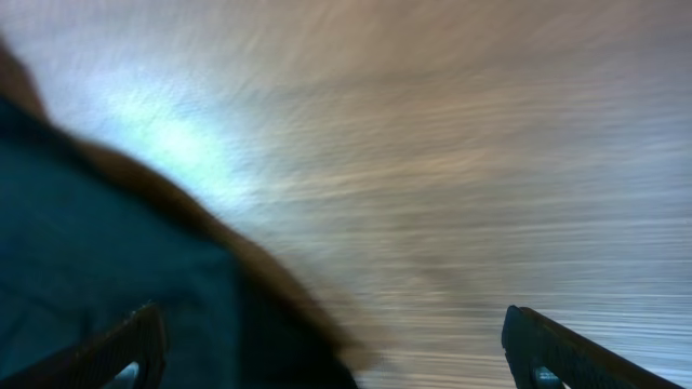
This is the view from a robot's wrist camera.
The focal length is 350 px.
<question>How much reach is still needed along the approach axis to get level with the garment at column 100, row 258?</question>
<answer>Moving straight along its axis, the tool tip reaches the level of the garment at column 100, row 258 after 11.3cm.</answer>
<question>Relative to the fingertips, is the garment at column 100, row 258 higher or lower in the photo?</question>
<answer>The garment at column 100, row 258 is higher in the photo.</answer>
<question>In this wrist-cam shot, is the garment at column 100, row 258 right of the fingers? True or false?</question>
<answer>false</answer>
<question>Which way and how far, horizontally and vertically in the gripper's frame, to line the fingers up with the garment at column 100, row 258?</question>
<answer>Aligning the claw with the garment at column 100, row 258 in the gripper frame takes 15.7cm to the left and 6.0cm down.</answer>
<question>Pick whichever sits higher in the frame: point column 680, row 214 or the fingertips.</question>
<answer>Point column 680, row 214 is higher in the frame.</answer>
